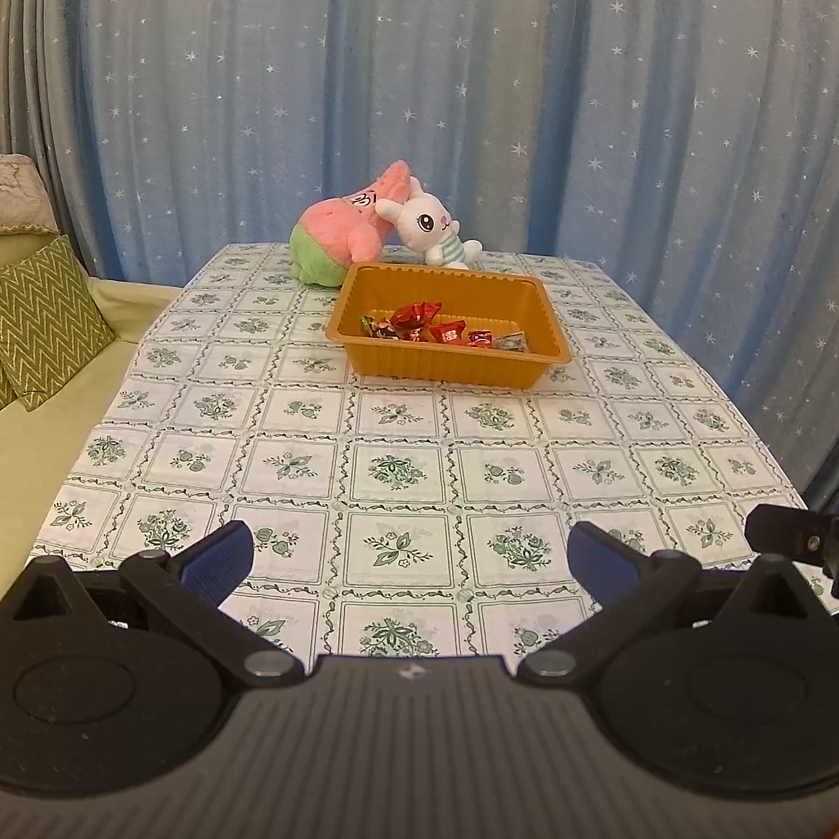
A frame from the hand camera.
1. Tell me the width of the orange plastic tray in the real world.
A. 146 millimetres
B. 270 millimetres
B
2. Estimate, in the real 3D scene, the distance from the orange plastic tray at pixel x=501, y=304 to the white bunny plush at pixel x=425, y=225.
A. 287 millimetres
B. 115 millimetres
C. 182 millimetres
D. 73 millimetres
C
